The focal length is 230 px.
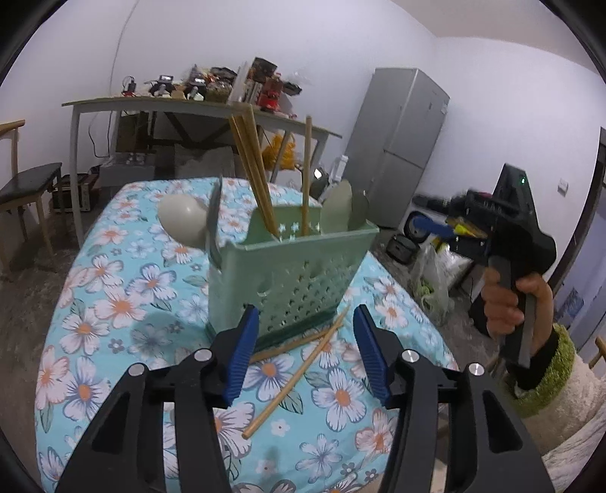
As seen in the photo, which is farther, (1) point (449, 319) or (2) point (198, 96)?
(1) point (449, 319)

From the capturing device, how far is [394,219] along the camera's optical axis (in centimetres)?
235.0

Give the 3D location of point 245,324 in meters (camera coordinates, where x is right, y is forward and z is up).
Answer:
(-0.026, 0.099, -0.031)

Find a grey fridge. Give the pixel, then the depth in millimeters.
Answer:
(398, 144), 1790 millimeters

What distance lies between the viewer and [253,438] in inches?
6.00

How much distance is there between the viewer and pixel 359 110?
209.9cm

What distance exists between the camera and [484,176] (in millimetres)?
1543

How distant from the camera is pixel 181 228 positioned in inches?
6.29

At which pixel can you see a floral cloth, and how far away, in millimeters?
[113, 303], 203 millimeters

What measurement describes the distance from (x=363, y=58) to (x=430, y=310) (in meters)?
2.43

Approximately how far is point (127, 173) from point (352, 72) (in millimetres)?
2224

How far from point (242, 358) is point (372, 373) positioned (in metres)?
0.05

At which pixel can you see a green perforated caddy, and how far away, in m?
[291, 265], 0.193 m

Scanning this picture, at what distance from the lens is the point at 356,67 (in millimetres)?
1773

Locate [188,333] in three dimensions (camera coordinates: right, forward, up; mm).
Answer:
(-126, 224, -85)

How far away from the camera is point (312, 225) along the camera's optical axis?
0.27 m

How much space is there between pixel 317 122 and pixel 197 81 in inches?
55.26

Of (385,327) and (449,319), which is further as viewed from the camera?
(449,319)

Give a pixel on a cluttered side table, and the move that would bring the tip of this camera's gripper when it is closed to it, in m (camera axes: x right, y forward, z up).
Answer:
[197, 106], offset (-0.383, 0.524, 0.574)

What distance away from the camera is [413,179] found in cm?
211.3

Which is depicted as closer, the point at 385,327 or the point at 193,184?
the point at 385,327
